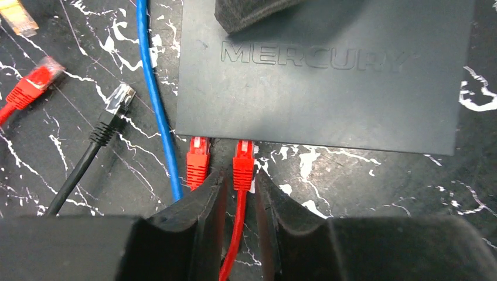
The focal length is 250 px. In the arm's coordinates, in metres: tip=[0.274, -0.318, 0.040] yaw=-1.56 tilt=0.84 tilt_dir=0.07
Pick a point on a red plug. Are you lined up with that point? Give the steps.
Red plug: at (31, 86)
Where the gripper would land if lowered straight down: (240, 171)
Gap right in the picture ≈ -0.140 m
Gap up in the picture ≈ 0.055 m
Picture right, in the arm's axes = (cos(yaw), sin(yaw)) = (cos(-1.56), sin(-1.56)) = (0.011, -1.000)
Picture up, in the arm's axes = (-sin(yaw), cos(yaw)) = (1.000, 0.011)
Move = gap right * picture right + gap up * picture up = -0.140 * (0.011, -1.000) + 0.055 * (1.000, 0.011) = (0.053, 0.141) m
Target = tip + move = (0.274, -0.318) + (0.053, 0.141) = (0.327, -0.177) m
Length of the move = sqrt(0.053^2 + 0.141^2) = 0.151 m
Lined up (within 0.02 m)? 0.151 >= 0.02, so no
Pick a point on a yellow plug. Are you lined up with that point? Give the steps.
Yellow plug: at (14, 14)
Where the gripper would land if lowered straight down: (240, 171)
Gap right in the picture ≈ -0.127 m
Gap up in the picture ≈ 0.090 m
Picture right, in the arm's axes = (cos(yaw), sin(yaw)) = (cos(-1.56), sin(-1.56)) = (0.011, -1.000)
Picture up, in the arm's axes = (-sin(yaw), cos(yaw)) = (1.000, 0.011)
Move = gap right * picture right + gap up * picture up = -0.127 * (0.011, -1.000) + 0.090 * (1.000, 0.011) = (0.089, 0.128) m
Target = tip + move = (0.274, -0.318) + (0.089, 0.128) = (0.363, -0.190) m
Length of the move = sqrt(0.089^2 + 0.128^2) = 0.156 m
Lined up (within 0.02 m)? 0.156 >= 0.02, so no
